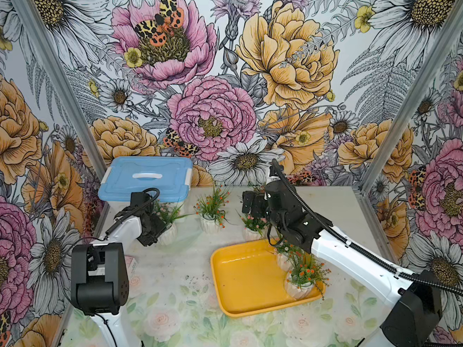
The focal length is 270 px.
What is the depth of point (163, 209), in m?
0.960
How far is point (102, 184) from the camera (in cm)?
100.5
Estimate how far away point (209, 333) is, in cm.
83.2
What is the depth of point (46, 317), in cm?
83.4
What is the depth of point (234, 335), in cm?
83.1
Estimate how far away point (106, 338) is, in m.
0.583
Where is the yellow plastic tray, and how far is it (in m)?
(248, 279), 0.947 m
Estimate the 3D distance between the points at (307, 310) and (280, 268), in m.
0.163
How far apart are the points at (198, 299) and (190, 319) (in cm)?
7.0
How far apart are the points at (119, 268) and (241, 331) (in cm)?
48.4
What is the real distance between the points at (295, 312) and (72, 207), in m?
0.869
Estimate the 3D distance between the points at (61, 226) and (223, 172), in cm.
67.2
